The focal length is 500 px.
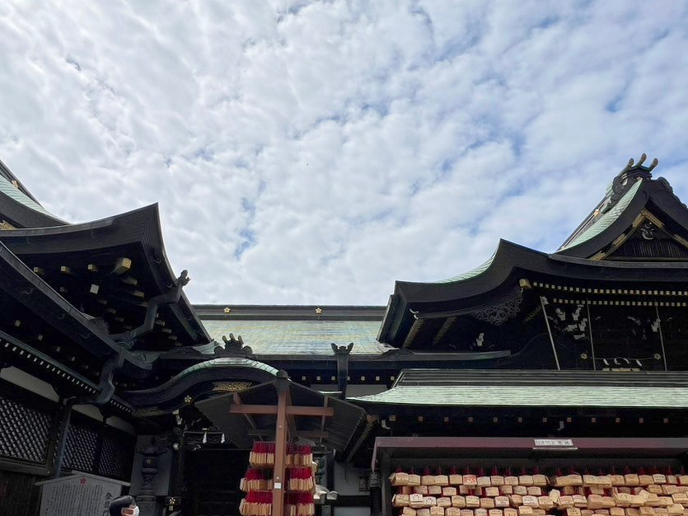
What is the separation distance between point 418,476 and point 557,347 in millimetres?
5507

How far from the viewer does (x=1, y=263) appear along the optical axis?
6473 mm

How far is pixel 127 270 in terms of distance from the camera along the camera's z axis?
10.0m

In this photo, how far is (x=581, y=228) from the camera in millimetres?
14143

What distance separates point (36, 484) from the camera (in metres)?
8.63

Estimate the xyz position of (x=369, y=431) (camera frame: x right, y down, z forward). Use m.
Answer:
(0.42, 2.88, 7.74)

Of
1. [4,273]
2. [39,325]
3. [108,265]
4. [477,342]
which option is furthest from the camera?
[477,342]

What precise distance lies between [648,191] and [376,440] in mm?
8956

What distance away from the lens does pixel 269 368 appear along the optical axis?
31.9ft

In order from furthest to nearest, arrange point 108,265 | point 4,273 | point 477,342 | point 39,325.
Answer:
1. point 477,342
2. point 108,265
3. point 39,325
4. point 4,273

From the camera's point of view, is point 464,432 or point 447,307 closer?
point 464,432

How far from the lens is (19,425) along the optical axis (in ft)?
27.6

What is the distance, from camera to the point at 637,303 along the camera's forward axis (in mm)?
10781

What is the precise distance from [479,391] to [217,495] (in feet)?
26.5

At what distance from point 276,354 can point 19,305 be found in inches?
242

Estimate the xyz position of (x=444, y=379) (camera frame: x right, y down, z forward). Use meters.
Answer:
(1.70, 2.13, 8.22)

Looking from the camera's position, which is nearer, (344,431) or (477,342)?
(344,431)

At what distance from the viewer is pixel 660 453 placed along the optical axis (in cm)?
725

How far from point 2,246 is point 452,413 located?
6.54m

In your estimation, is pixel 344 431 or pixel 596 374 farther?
pixel 596 374

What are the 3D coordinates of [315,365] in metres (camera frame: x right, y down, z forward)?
(-0.71, 2.82, 12.24)

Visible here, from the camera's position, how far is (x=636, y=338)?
11.0 m

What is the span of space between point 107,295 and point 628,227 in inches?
454
